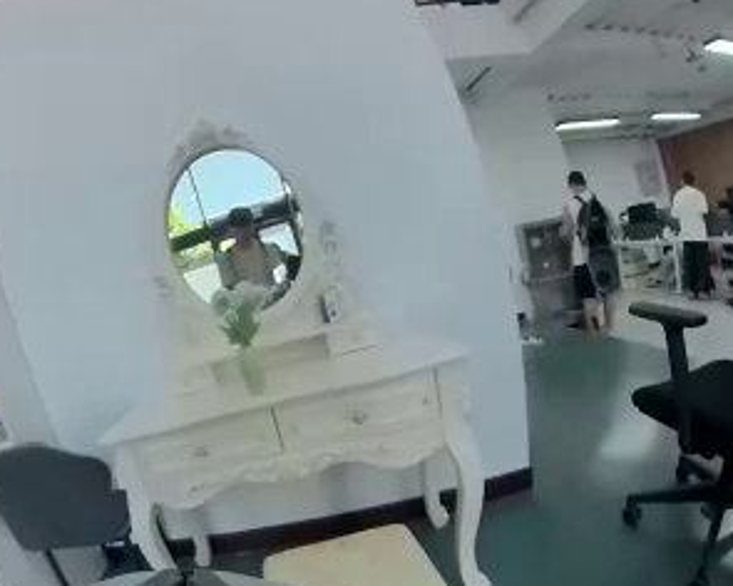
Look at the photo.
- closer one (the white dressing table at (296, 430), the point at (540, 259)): The white dressing table at (296, 430)
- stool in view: Y
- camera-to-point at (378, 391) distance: 90.7 cm
